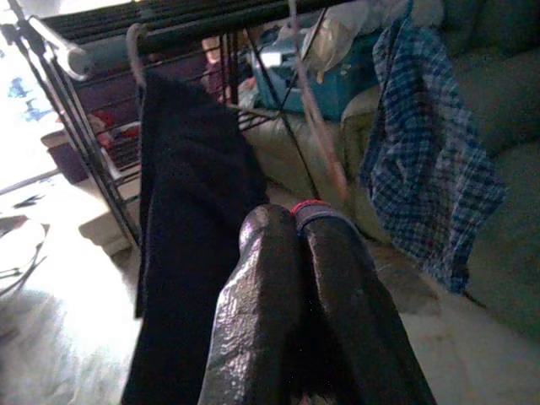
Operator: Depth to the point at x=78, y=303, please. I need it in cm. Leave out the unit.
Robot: 121.2
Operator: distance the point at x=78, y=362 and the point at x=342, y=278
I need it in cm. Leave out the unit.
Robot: 119.2
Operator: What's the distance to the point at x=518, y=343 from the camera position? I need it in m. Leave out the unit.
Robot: 0.795
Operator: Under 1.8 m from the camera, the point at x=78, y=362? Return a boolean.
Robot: true
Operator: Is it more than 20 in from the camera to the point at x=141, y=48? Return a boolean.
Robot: false
